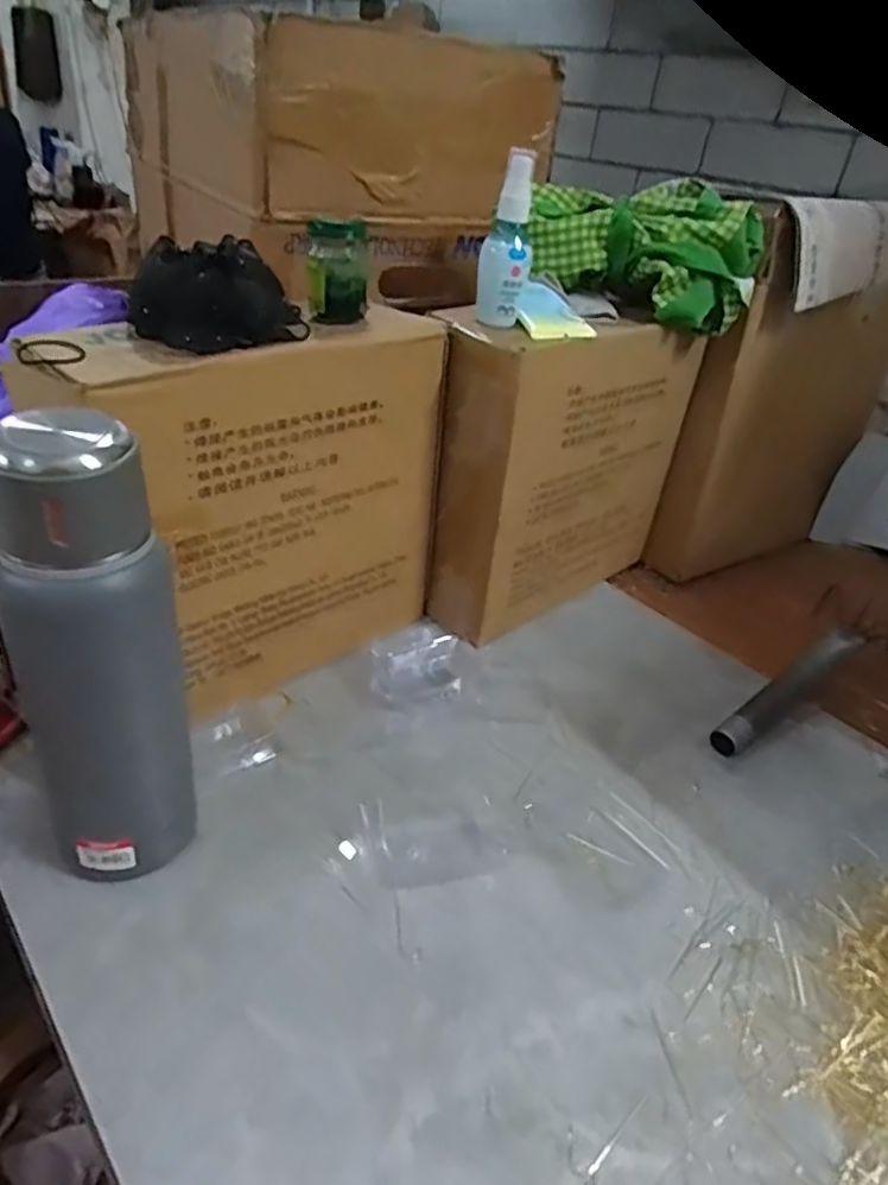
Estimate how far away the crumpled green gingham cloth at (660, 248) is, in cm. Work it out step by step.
Endpoints: (531, 211), (756, 276)
Physical size ≈ 20.9 cm
Size in pixels = √((756 - 531)² + (276 - 211)²) = 234 px
Focal length ≈ 750 px
Depth = focal length × physical size / size in pixels = 750 × 20.9 / 234 = 67.0 cm
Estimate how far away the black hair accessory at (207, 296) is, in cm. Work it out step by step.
Endpoints: (126, 315), (301, 311)
Physical size ≈ 11.2 cm
Size in pixels = √((301 - 126)² + (315 - 311)²) = 175 px
Depth = focal length × physical size / size in pixels = 750 × 11.2 / 175 = 48.0 cm
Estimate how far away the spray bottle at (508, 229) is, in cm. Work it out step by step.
Endpoints: (527, 149), (491, 328)
Physical size ≈ 13.8 cm
Size in pixels = √((527 - 491)² + (328 - 149)²) = 183 px
Depth = focal length × physical size / size in pixels = 750 × 13.8 / 183 = 56.6 cm
